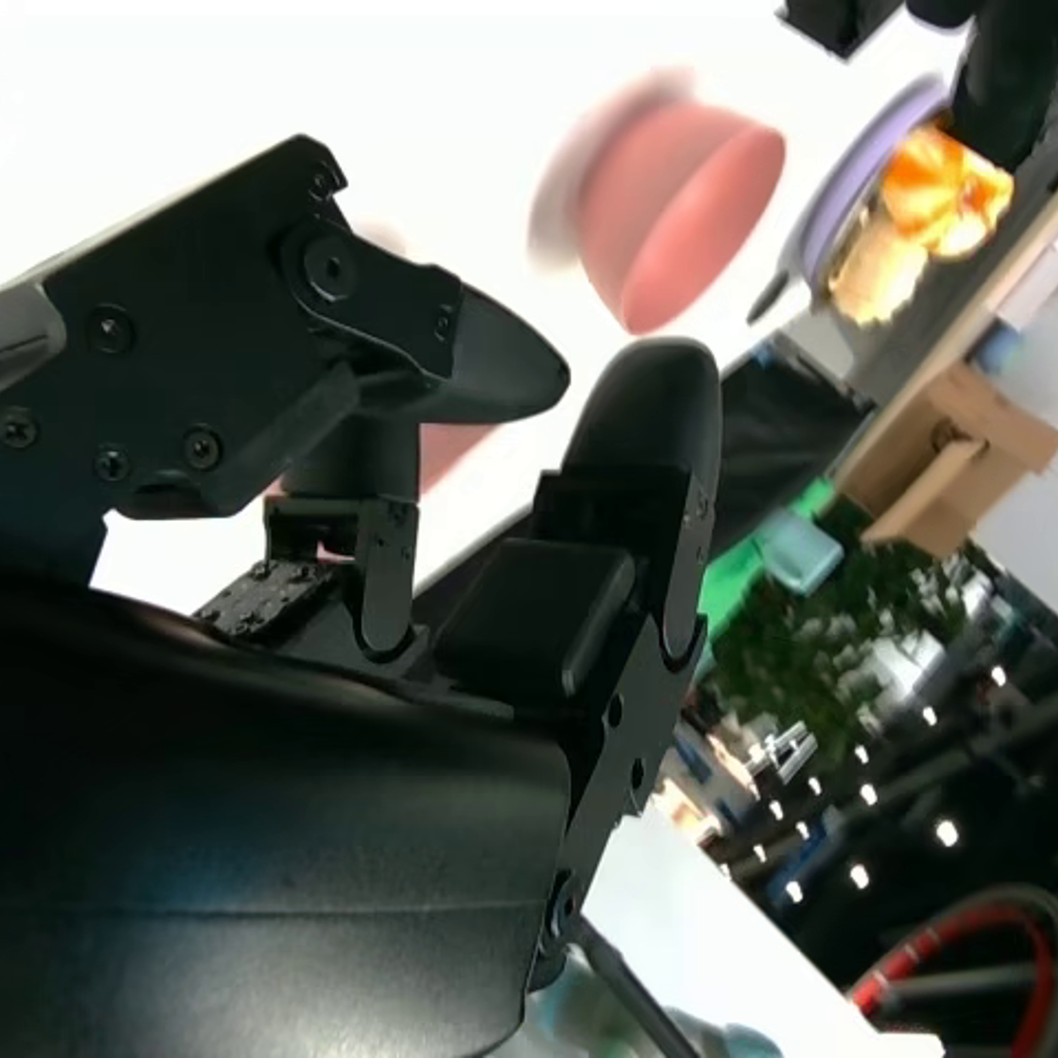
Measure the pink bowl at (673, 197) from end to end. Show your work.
Real span: about 9.8 cm
Edge pixels: (591, 281), (752, 121)
Apparent span = sqrt((752 - 591)^2 + (281 - 121)^2) = 227 px
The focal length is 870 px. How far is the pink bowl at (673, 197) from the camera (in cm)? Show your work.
Depth = focal length * real span / apparent span = 870 * 9.8 / 227 = 37.6 cm
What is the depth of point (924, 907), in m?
5.115
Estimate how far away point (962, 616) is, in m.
4.062
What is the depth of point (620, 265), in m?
0.389
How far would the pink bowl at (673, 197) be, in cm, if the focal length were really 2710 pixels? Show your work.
Depth = focal length * real span / apparent span = 2710 * 9.8 / 227 = 117.0 cm
